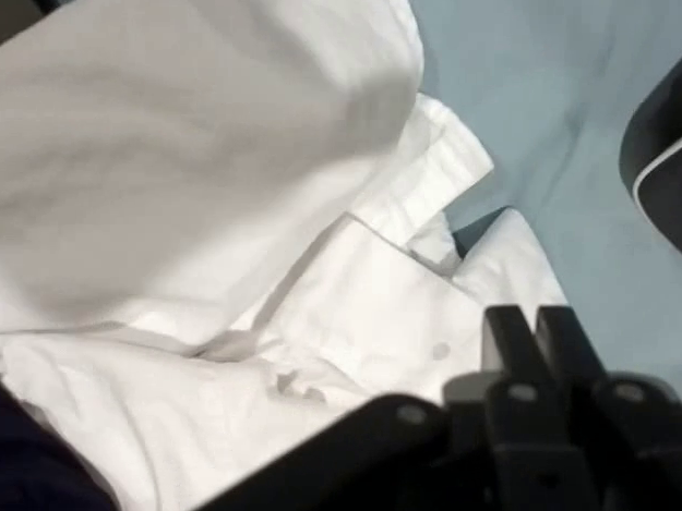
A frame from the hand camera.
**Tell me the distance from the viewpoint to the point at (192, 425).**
Roughly 37.5 cm.

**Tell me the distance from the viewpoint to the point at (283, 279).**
Roughly 38.9 cm.

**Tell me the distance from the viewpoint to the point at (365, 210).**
Roughly 38.9 cm.

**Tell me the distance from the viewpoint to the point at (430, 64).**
Roughly 39.3 cm.

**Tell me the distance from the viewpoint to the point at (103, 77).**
Roughly 35.6 cm.

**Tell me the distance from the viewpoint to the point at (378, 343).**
Roughly 39.2 cm.

